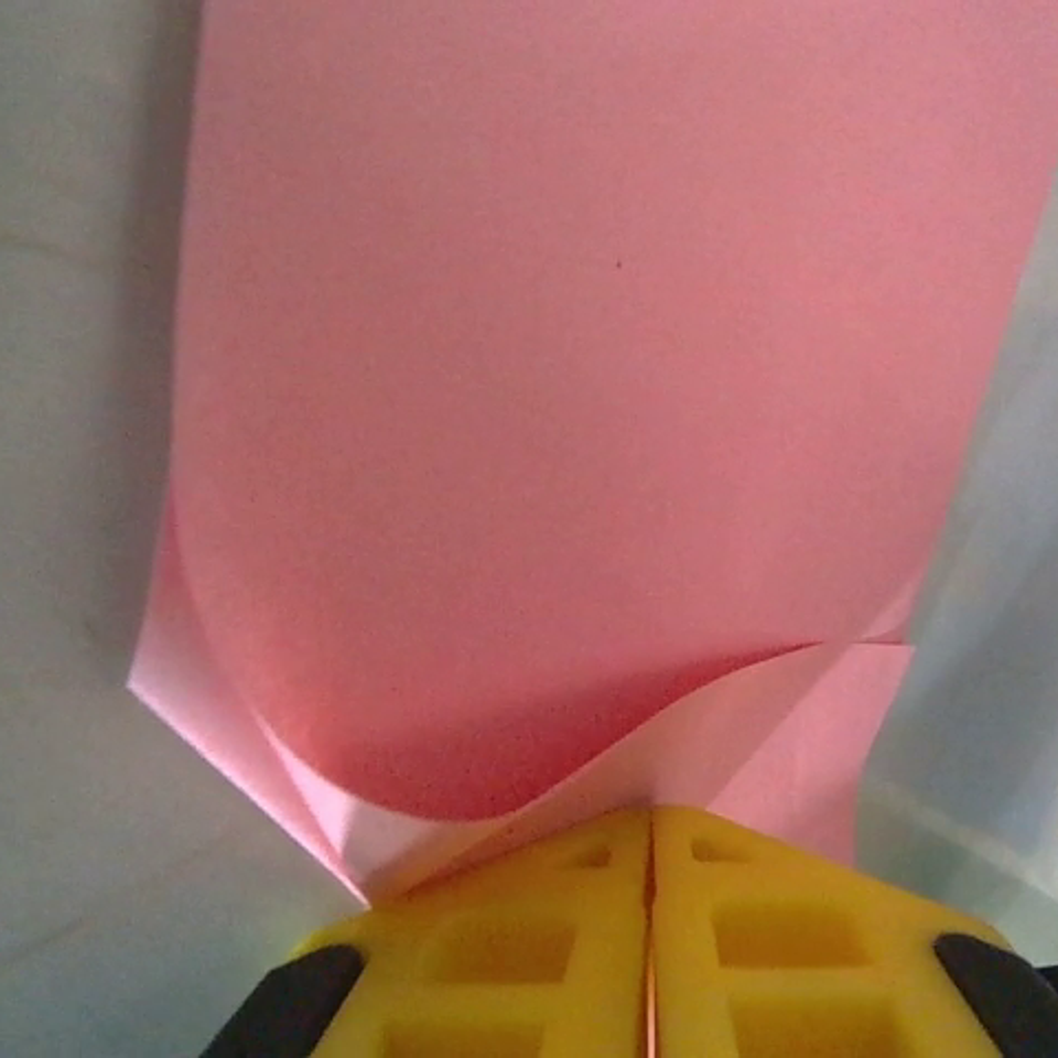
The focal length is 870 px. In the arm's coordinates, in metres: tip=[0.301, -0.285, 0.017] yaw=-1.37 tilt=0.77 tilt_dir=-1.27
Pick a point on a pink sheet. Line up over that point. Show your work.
Pink sheet: at (591, 314)
Going straight down, the gripper lands at: (639, 847)
Error right in the image ≈ -0.005 m
Error up in the image ≈ 0.057 m
Image right, in the arm's axes = (cos(yaw), sin(yaw)) = (cos(-1.37), sin(-1.37)) = (0.199, -0.980)
Image up, in the arm's axes = (-sin(yaw), cos(yaw)) = (0.980, 0.199)
Move = error right * image right + error up * image up = -0.005 * (0.199, -0.980) + 0.057 * (0.980, 0.199) = (0.055, 0.016) m
Target = tip + move = (0.301, -0.285) + (0.055, 0.016) = (0.356, -0.269) m
Length of the move = sqrt(0.055^2 + 0.016^2) = 0.057 m
Lined up before moving (within 0.02 m)? 0.057 >= 0.02, so no
